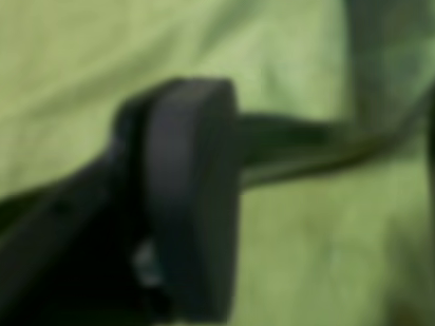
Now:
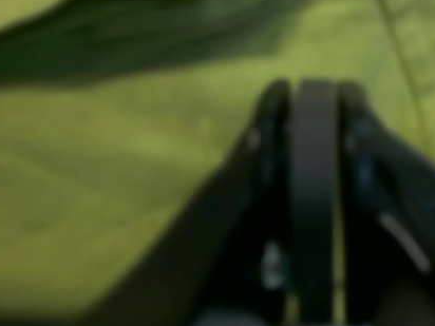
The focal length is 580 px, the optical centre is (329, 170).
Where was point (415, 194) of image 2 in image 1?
on the gripper
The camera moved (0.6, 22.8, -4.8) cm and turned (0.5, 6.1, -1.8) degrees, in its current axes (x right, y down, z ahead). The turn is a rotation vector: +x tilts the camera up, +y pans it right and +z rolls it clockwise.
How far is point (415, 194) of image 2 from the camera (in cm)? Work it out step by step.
Match in image 1: it moves with the camera, so can't triangulate
Depth ≈ 8.7 cm
